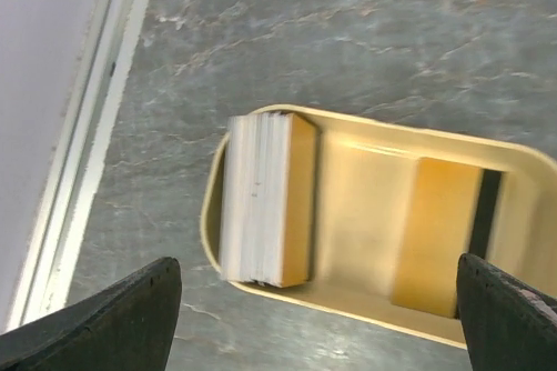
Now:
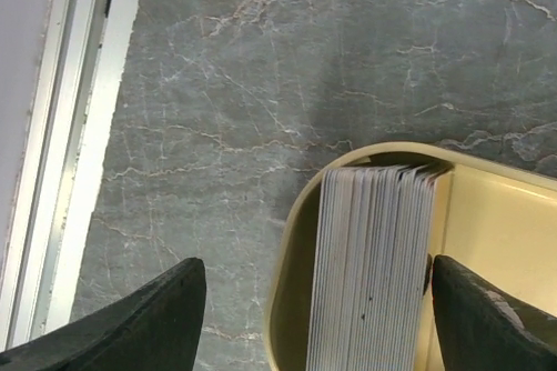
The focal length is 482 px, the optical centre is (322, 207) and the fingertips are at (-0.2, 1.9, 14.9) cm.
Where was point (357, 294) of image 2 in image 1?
[250, 182]
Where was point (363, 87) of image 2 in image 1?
[265, 96]
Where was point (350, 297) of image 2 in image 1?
[245, 184]
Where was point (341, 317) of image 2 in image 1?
[241, 196]
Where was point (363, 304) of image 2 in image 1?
[253, 187]
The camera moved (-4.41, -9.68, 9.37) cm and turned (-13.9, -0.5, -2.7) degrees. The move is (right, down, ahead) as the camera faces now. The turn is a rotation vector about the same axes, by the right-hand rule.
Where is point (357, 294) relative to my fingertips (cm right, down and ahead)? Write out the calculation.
Same point in image 1: (250, 182)
Lens distortion: small
Without the rotation = (250, 182) rotated by (13.9, 0.5, 2.7) degrees = (255, 57)
Disparity in y = 57 - 294 = -237 px
Pixels from centre = 57 - 207 = -150 px
Depth = (focal length × move down - pixels from centre × move ahead) / disparity = (482 × (-9.68) - (-150) × 9.37) / (-237) = (-4665.76 - (-1405.5)) / (-237) = -3260.26 / (-237) = 13.8 cm
Right of the camera = (x - centre x) × depth / focal length = (357 - 322) × 13.8 / 482 = 1.0 cm
Down from the camera = (y - centre y) × depth / focal length = (294 - 207) × 13.8 / 482 = 2.5 cm
From the fingertips = (right, down, depth) - fingertips = (1.0, 2.5, 13.8) - (-0.2, 1.9, 14.9) = (1.2, 0.6, -1.1) cm
Between the fingers? yes
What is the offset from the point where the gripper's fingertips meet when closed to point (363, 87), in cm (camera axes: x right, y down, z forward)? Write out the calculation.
Same point in image 1: (265, 96)
Lens distortion: small
Without the rotation = (265, 96) rotated by (13.9, 0.5, 2.7) degrees = (273, -40)
Disparity in y = -40 - 87 = -127 px
Pixels from centre = -40 - 207 = -247 px
Depth = (focal length × move down - pixels from centre × move ahead) / disparity = (482 × (-9.68) - (-247) × 9.37) / (-127) = (-4665.76 - (-2314.39)) / (-127) = -2351.37 / (-127) = 18.5 cm
Right of the camera = (x - centre x) × depth / focal length = (363 - 322) × 18.5 / 482 = 1.6 cm
Down from the camera = (y - centre y) × depth / focal length = (87 - 207) × 18.5 / 482 = -4.6 cm
From the fingertips = (right, down, depth) - fingertips = (1.6, -4.6, 18.5) - (-0.2, 1.9, 14.9) = (1.8, -6.5, 3.6) cm
Between the fingers? no
